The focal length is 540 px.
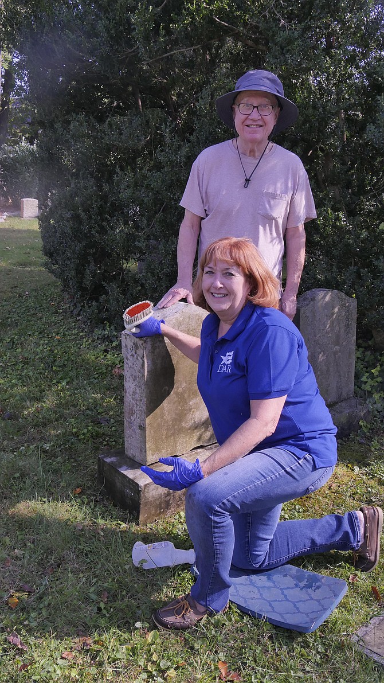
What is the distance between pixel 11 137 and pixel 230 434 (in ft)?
59.0

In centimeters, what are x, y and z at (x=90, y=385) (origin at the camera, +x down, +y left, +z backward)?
(42, 98, -520)

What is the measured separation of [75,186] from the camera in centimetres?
627

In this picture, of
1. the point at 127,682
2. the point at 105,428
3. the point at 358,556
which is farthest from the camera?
the point at 105,428

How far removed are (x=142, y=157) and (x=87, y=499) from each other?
3874 millimetres

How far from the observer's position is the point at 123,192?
5730 millimetres

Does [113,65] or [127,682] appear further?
[113,65]

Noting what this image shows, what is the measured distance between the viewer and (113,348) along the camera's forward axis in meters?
6.00

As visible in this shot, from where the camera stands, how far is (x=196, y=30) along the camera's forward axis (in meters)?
4.90

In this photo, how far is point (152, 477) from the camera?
89.4 inches

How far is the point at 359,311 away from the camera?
5.05 metres

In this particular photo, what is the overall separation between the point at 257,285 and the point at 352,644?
1.64m

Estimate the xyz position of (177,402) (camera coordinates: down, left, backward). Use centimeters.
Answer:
(37, 9, -331)

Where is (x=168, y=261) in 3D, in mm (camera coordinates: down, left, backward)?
(-824, 246, -5566)

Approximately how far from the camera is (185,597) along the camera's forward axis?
252 centimetres

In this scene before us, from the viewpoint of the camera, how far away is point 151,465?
3289mm

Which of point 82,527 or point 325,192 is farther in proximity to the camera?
point 325,192

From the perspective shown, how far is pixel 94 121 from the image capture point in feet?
19.6

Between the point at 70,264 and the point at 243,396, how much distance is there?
15.2 ft

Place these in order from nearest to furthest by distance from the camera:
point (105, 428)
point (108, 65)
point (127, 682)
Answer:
point (127, 682) → point (105, 428) → point (108, 65)

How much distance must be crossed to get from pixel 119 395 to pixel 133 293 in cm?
154

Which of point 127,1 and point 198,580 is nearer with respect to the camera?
point 198,580

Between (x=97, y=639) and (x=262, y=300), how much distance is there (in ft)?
5.51
